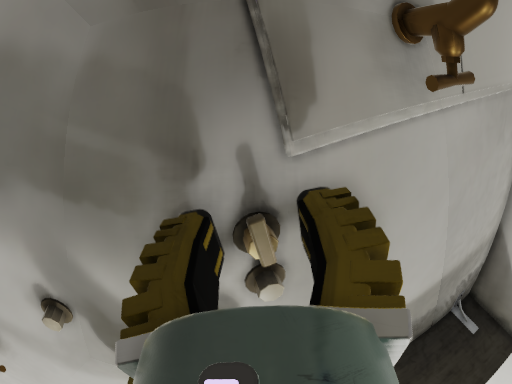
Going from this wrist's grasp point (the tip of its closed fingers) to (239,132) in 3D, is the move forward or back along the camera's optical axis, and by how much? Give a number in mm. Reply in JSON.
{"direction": "forward", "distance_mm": 21}

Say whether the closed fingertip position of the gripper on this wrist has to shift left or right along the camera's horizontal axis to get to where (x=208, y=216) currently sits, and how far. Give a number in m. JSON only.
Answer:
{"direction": "left", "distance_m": 0.024}

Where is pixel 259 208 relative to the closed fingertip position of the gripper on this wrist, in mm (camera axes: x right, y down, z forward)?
(1, -11, 45)

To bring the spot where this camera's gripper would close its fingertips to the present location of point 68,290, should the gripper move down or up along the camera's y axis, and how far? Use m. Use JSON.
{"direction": "down", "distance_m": 0.058}

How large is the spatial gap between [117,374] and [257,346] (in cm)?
31.6

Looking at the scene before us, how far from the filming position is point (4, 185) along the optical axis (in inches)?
4.07

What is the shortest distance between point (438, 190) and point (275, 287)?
19.8 centimetres

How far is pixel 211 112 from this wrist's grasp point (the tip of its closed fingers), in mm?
71

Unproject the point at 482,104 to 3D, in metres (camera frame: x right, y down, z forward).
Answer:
(0.263, -0.102, 0.185)

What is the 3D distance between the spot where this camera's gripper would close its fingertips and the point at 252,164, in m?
0.050

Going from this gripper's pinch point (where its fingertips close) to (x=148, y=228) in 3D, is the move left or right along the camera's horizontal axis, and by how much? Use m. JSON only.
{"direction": "left", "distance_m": 0.070}

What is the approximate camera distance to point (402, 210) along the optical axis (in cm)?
20.4

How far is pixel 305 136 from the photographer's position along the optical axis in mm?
141

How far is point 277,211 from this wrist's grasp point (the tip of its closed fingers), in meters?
0.052

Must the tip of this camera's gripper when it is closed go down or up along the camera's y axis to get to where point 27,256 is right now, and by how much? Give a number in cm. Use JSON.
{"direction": "down", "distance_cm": 2.8}

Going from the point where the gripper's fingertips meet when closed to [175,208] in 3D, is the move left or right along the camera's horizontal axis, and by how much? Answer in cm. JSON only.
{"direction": "left", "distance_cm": 5.1}

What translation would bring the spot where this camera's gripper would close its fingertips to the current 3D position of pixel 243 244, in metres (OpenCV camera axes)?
(-0.010, 0.014, 0.050)

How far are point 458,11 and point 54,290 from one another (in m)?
0.339

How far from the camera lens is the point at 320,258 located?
0.251ft

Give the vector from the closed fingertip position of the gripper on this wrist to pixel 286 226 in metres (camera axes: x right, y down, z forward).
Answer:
(0.021, 0.003, 0.057)
